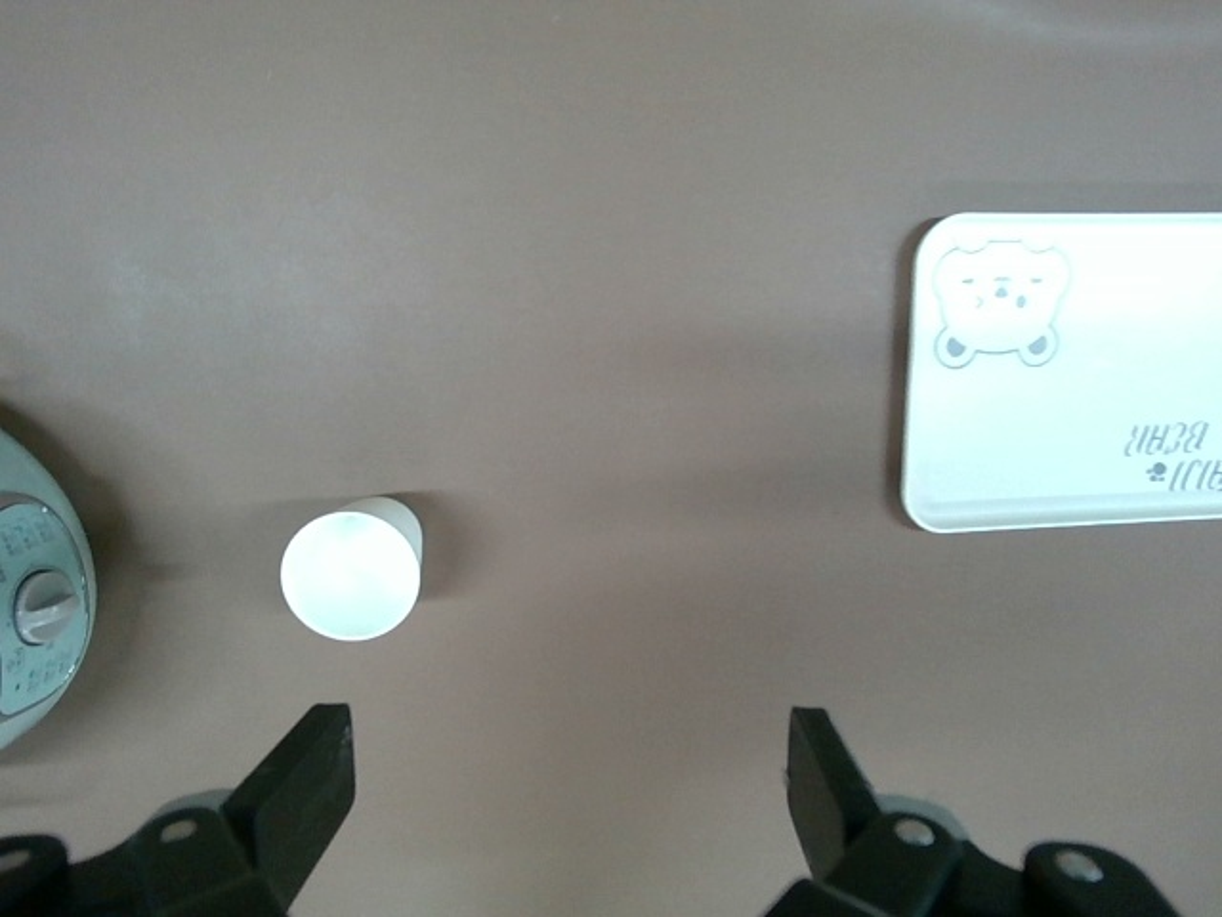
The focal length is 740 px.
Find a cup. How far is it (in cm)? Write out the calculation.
Location: (350, 568)
Edges: (281, 569), (421, 569)
Size in the image = 421 - 281 = 140 px
Real size ≈ 7.8 cm
Depth = focal length * real size / size in the image = 740 * 7.8 / 140 = 41.2 cm
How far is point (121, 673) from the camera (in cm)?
49.6
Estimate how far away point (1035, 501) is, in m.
0.552
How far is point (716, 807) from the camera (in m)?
0.573
